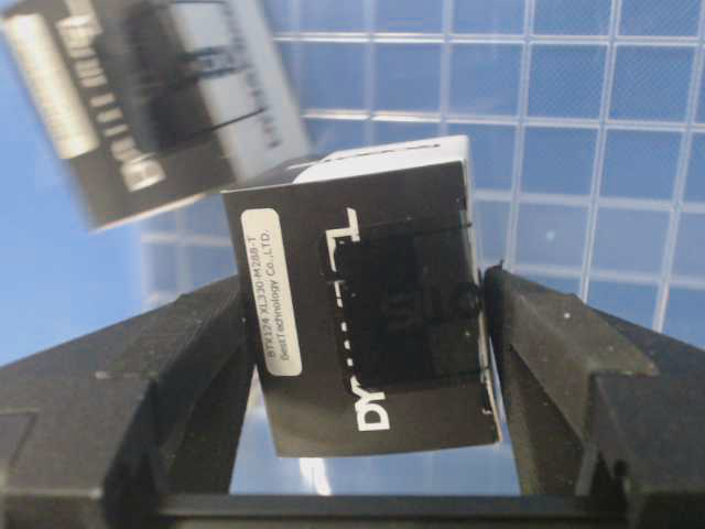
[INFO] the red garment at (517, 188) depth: Not in this picture.
